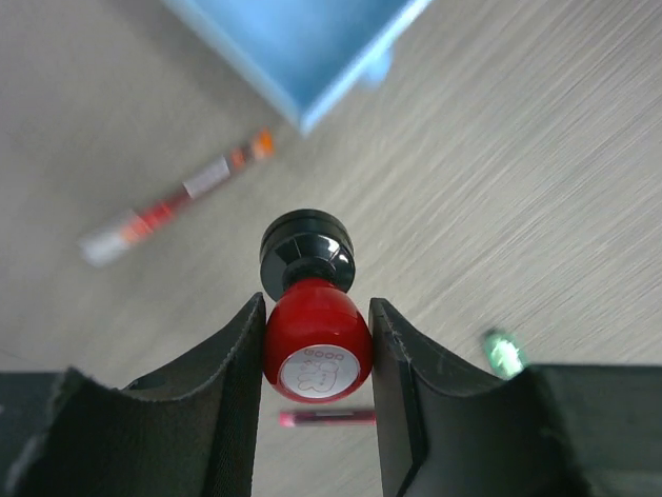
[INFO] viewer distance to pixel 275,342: 12.0 cm
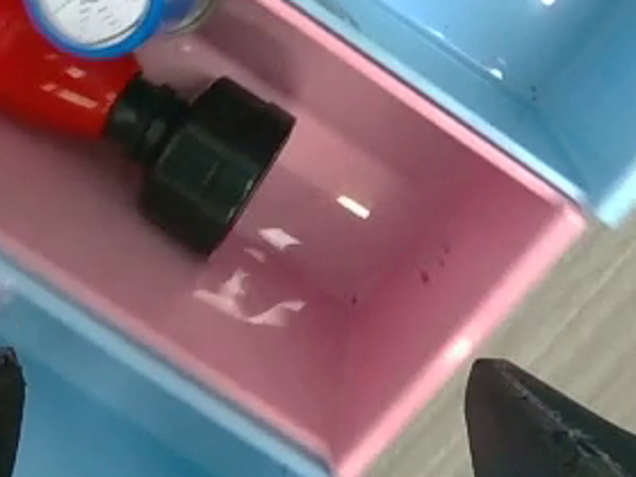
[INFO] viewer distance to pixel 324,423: 19.5 cm
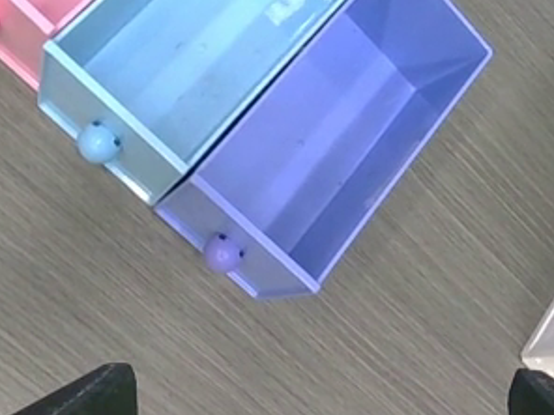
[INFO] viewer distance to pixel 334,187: 41.4 cm
